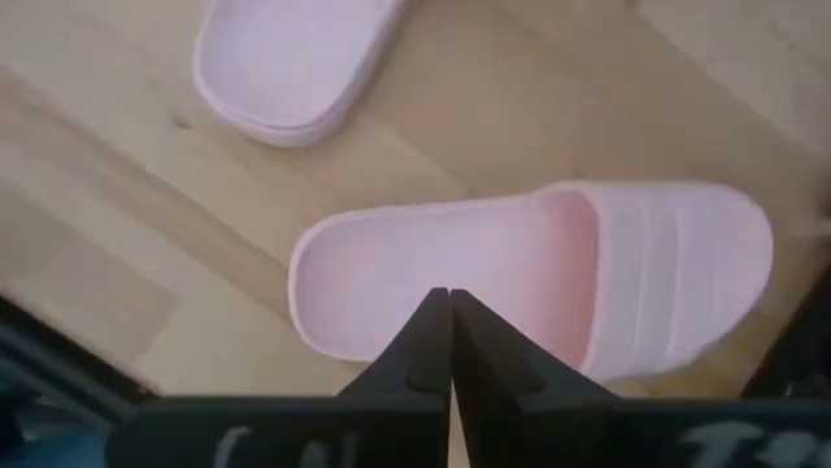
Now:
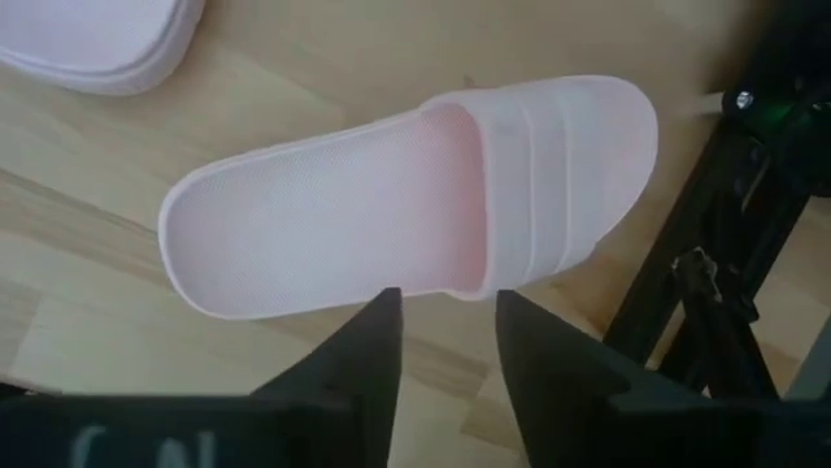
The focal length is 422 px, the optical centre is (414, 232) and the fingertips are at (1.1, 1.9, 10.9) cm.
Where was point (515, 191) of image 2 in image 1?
[626, 280]
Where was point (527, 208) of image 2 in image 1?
[636, 298]
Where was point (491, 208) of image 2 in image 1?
[600, 292]
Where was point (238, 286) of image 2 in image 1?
[346, 325]
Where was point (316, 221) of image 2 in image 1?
[428, 278]
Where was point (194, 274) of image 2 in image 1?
[312, 308]
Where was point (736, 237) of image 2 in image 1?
out of view
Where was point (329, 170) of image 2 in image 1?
[447, 234]
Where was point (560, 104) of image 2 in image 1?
[675, 206]
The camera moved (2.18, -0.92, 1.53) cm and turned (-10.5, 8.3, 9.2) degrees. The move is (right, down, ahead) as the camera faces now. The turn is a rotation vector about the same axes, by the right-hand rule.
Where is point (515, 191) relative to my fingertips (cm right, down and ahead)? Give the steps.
Same point in image 1: (626, 280)
Lens distortion: small
Without the rotation = (626, 280) rotated by (10.5, -8.3, -9.2) degrees = (553, 174)
Shift in x = 553 - 515 = 38 px
Pixels from centre = 553 - 414 = 139 px
Depth = (focal length * move right - pixels from centre * move ahead) / shift = (422 * 2.18 - 139 * 1.53) / 38 = (919.96 - 212.67) / 38 = 707.29 / 38 = 18.6 cm
Right of the camera = (x - centre x) * depth / focal length = (515 - 414) * 18.6 / 422 = 4.5 cm
Down from the camera = (y - centre y) * depth / focal length = (191 - 232) * 18.6 / 422 = -1.8 cm
Offset = (right, down, depth) - fingertips = (4.5, -1.8, 18.6) - (1.1, 1.9, 10.9) = (3.4, -3.7, 7.7) cm
Between the fingers? no
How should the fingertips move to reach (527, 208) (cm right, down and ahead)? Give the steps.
Same point in image 1: (636, 298)
Lens distortion: small
Without the rotation = (636, 298) rotated by (10.5, -8.3, -9.2) degrees = (563, 190)
Shift in x = 563 - 527 = 36 px
Pixels from centre = 563 - 414 = 149 px
Depth = (focal length * move right - pixels from centre * move ahead) / shift = (422 * 2.18 - 149 * 1.53) / 36 = (919.96 - 227.97) / 36 = 691.99 / 36 = 19.2 cm
Right of the camera = (x - centre x) * depth / focal length = (527 - 414) * 19.2 / 422 = 5.1 cm
Down from the camera = (y - centre y) * depth / focal length = (208 - 232) * 19.2 / 422 = -1.1 cm
Offset = (right, down, depth) - fingertips = (5.1, -1.1, 19.2) - (1.1, 1.9, 10.9) = (4.0, -3.0, 8.3) cm
Between the fingers? no
